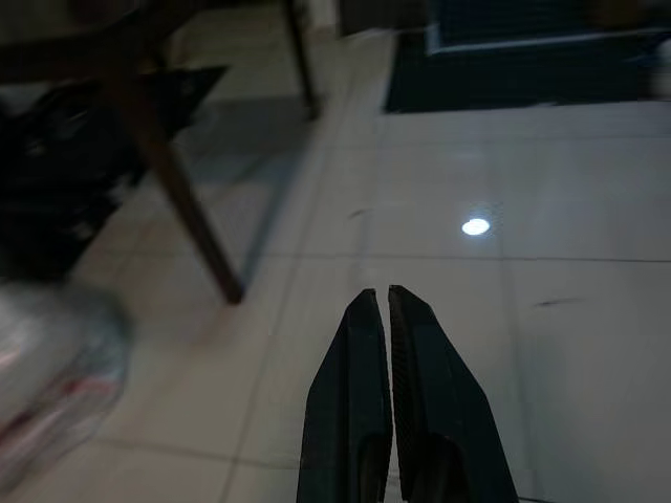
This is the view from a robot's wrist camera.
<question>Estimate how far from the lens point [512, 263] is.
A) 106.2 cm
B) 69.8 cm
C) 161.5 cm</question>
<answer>A</answer>
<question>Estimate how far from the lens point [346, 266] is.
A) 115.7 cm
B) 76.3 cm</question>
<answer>A</answer>
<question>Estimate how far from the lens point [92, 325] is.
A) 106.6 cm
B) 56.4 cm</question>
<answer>A</answer>
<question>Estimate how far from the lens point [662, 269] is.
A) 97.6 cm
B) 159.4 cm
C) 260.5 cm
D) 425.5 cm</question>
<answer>A</answer>
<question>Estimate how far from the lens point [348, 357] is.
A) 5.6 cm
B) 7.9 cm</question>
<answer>B</answer>
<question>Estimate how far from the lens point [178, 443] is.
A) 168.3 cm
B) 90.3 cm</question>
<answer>B</answer>
